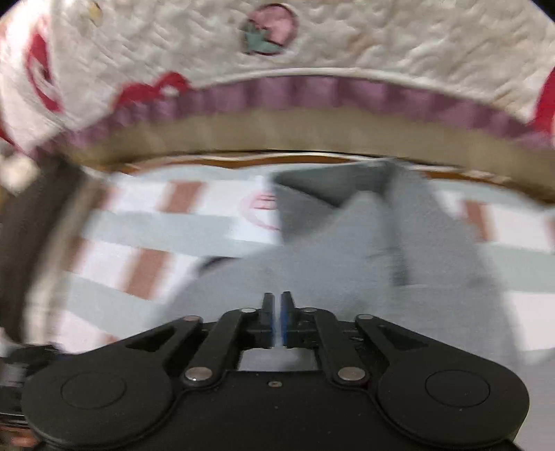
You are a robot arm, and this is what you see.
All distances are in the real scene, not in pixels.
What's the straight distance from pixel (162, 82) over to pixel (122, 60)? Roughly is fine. roughly 87 millimetres
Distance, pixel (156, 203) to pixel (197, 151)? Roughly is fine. Straight line: 124 millimetres.
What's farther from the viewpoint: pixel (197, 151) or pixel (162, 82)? Pixel (197, 151) lies farther out.
